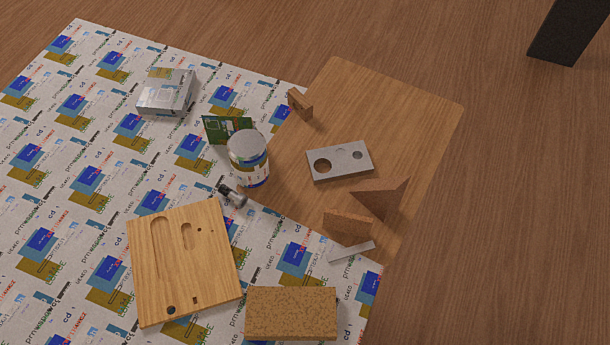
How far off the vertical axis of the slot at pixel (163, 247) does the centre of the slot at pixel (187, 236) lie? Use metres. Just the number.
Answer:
0.05
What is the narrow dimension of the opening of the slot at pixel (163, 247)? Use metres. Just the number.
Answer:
0.04
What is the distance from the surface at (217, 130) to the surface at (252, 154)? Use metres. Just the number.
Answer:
0.14
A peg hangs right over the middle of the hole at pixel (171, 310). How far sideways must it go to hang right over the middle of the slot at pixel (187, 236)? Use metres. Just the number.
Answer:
0.14
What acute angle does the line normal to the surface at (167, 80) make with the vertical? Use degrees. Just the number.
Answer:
0
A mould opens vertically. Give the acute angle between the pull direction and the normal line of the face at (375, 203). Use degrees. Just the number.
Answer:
90
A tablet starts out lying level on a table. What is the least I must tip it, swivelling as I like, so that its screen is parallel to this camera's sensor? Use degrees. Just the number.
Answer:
32
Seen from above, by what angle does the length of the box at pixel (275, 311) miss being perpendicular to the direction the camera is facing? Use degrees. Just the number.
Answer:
0
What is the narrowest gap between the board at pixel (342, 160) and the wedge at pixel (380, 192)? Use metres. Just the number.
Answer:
0.01
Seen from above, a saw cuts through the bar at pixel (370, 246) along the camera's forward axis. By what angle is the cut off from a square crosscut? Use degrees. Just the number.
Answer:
18
